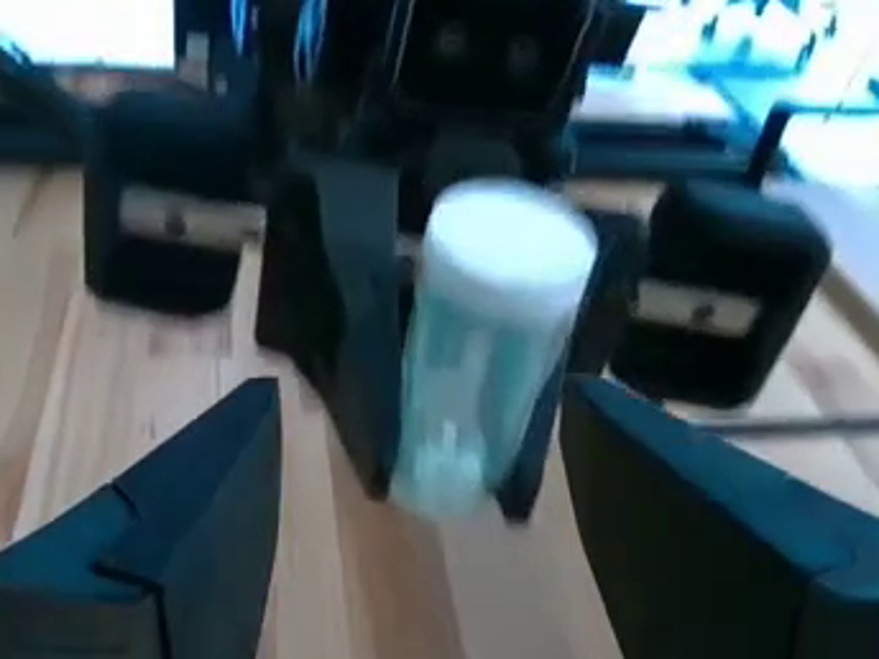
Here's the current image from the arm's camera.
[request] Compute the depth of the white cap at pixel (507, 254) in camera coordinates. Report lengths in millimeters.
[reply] 123 mm.
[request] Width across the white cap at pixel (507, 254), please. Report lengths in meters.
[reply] 0.025 m.
